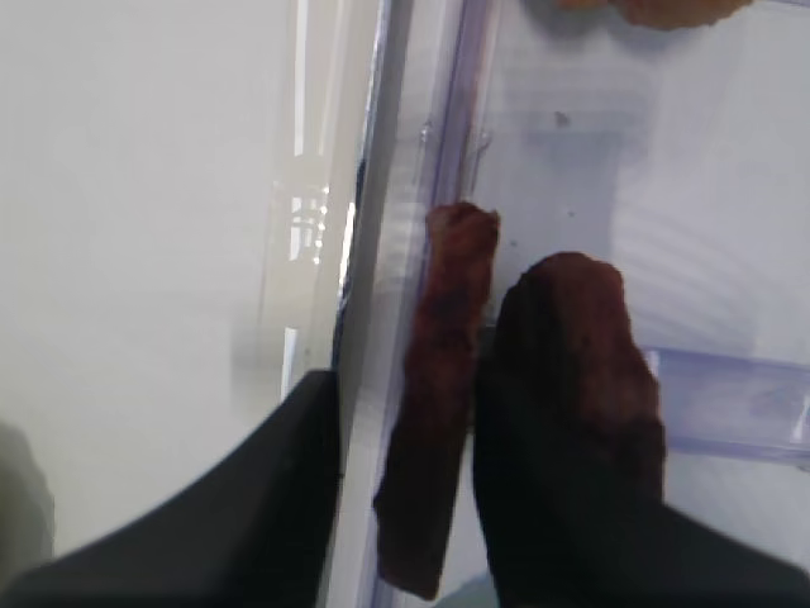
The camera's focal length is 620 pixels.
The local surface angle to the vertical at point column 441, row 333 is 52°.
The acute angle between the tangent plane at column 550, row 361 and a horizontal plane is 88°.
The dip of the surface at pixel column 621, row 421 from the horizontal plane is 33°.
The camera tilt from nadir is 12°.
